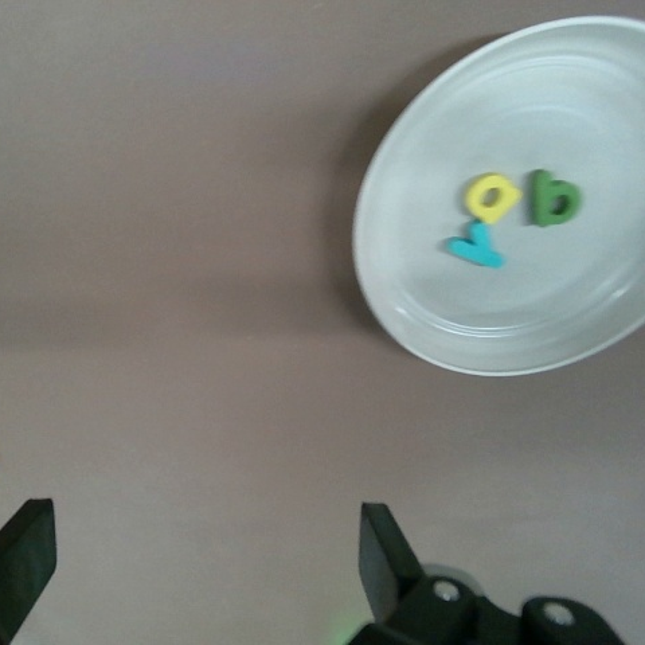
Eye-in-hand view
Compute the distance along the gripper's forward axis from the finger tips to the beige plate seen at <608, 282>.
6.2 inches
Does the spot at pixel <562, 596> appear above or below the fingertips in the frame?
below
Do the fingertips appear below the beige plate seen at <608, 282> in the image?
yes
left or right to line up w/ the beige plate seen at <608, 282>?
right
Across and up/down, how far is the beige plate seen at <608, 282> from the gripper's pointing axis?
right: 9.2 inches, up: 2.6 inches
